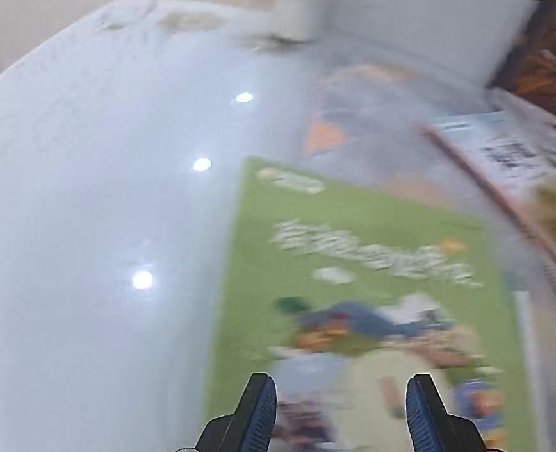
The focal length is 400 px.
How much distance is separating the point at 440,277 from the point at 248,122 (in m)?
0.192

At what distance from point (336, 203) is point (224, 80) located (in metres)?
0.189

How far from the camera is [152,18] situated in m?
0.467

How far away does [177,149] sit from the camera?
0.278 m

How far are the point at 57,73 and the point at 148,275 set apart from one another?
28.7cm

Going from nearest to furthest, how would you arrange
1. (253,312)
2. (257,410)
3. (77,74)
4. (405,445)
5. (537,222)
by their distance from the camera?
(257,410) → (405,445) → (253,312) → (537,222) → (77,74)

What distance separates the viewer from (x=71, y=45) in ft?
1.288

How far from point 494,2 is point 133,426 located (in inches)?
23.90

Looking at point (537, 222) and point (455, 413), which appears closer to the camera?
point (455, 413)

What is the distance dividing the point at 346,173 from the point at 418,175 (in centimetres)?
6.4

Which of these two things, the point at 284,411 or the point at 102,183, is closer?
the point at 284,411

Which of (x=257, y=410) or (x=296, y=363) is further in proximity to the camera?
(x=296, y=363)

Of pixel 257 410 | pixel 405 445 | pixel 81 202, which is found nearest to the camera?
pixel 257 410

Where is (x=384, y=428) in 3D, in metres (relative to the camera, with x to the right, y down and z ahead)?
(0.047, 0.092, 0.157)

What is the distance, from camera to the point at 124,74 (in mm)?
348

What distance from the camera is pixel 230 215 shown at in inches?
9.47

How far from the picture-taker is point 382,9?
0.485 metres

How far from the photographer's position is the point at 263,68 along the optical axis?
0.390 meters

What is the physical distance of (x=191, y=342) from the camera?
0.180m

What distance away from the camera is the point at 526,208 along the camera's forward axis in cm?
27.9

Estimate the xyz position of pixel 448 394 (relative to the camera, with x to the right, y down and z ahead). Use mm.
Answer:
(85, 84, 171)

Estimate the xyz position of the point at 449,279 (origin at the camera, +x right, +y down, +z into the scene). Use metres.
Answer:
(0.105, 0.031, 0.224)

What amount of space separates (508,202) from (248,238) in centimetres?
21.0
